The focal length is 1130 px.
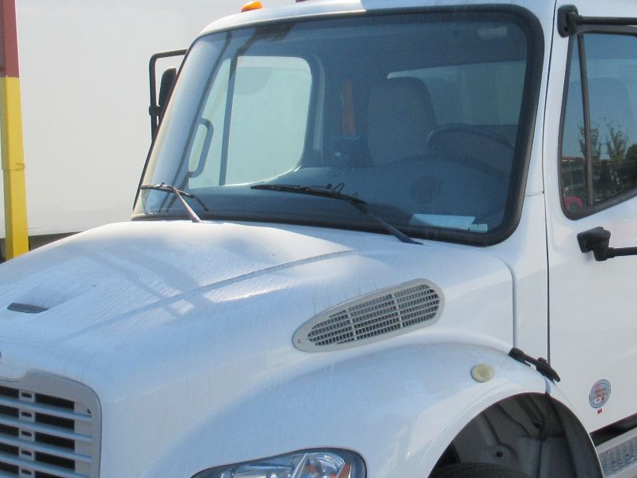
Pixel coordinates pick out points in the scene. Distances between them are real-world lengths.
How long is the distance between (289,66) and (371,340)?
4.89 ft

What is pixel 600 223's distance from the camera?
3969mm

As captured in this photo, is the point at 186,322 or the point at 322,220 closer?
the point at 186,322

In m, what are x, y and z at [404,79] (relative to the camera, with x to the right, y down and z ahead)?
(0.31, -0.57, 4.05)

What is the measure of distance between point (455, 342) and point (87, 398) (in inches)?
43.9

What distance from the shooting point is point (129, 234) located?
4.15m

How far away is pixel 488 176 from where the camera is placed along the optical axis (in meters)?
3.78

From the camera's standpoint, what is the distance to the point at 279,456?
3004 mm

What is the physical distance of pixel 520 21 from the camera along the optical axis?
3.88m

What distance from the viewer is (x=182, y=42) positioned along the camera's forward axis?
38.0 ft

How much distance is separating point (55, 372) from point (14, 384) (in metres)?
0.20

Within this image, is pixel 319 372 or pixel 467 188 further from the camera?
pixel 467 188

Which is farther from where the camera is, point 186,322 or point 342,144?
point 342,144

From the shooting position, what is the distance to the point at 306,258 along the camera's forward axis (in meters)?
3.58

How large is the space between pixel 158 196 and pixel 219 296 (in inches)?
48.8

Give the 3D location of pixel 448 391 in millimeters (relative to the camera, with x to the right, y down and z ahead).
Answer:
(380, 446, 3284)

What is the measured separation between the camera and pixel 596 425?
13.3 ft

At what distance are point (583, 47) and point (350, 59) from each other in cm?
87

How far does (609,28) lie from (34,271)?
2.18m

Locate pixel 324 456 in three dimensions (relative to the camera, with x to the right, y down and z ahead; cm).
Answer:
(2, 58, 303)

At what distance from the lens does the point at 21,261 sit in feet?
13.5
